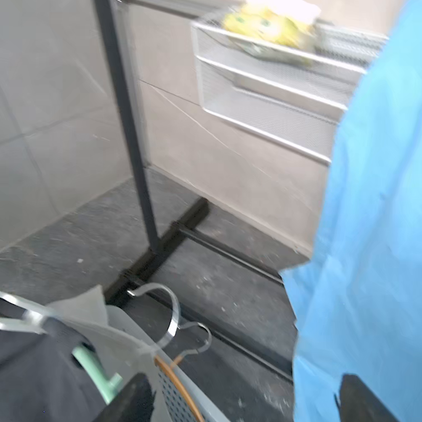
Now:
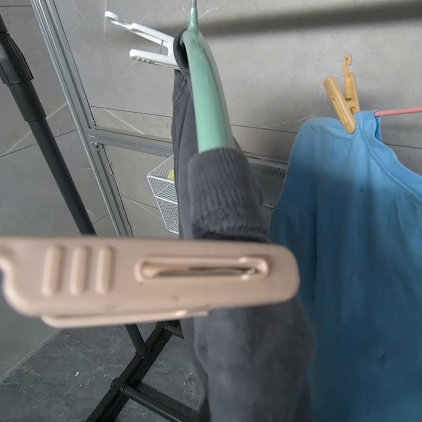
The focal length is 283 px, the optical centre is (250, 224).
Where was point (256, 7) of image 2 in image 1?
out of view
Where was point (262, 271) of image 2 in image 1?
moved
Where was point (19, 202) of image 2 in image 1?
[23, 49]
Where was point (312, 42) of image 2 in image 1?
out of view
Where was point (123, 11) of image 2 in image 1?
out of view
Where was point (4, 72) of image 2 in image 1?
out of view
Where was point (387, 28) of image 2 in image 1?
out of view
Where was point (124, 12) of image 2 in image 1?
out of view
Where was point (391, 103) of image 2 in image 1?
out of view
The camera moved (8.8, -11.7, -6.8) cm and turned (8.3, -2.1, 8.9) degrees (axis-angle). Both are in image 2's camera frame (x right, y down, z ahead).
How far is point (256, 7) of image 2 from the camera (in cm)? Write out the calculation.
Same point in image 1: out of view, so can't triangulate
Depth by eye ≈ 41.1 cm
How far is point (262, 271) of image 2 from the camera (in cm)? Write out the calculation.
Same point in image 1: it moved, so can't triangulate
Depth by eye ≈ 6.5 cm
